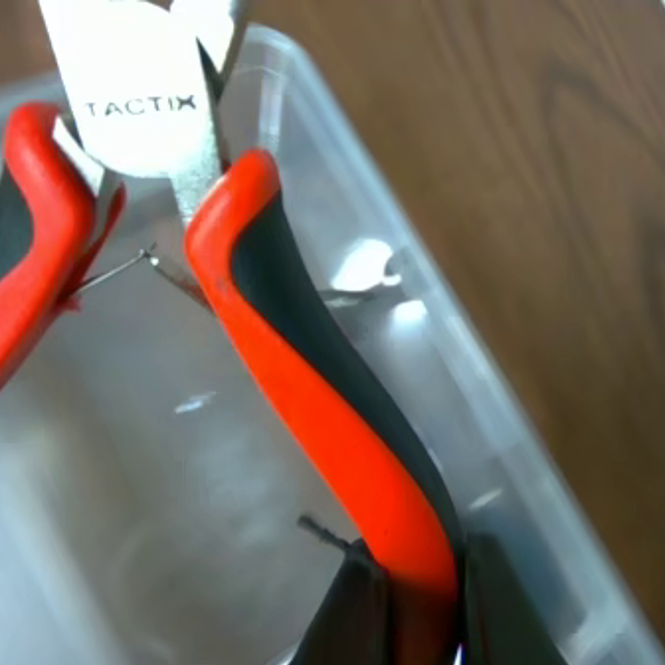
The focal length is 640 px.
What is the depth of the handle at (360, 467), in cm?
7.8
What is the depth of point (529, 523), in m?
0.317
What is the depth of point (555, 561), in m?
0.316
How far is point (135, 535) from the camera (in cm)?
27.6
